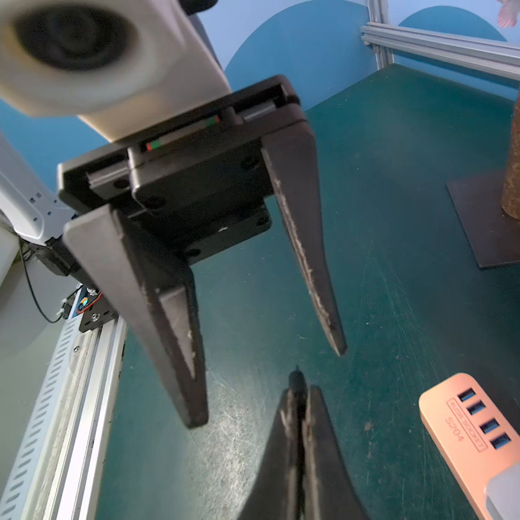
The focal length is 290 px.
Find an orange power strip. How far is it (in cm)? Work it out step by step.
Location: (478, 441)
Endpoints: (446, 462), (511, 425)
Span in pixels = √((511 - 446)² + (462 - 425)²) = 75 px
Actual span ≈ 5.2 cm
Depth = focal length × actual span / span in pixels = 290 × 5.2 / 75 = 20.1 cm
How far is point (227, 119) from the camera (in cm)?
12.0
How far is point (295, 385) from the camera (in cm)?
8.6
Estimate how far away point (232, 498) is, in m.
0.27
